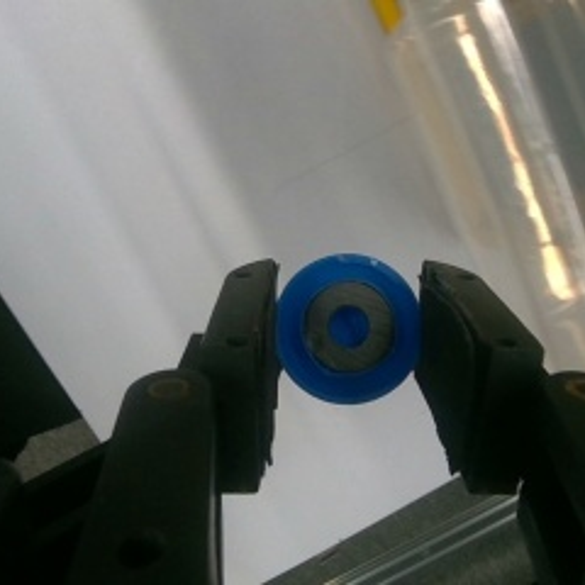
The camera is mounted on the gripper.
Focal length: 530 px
1. For a 40mm opening, is the blue disc narrow enough? Answer yes or no.
yes
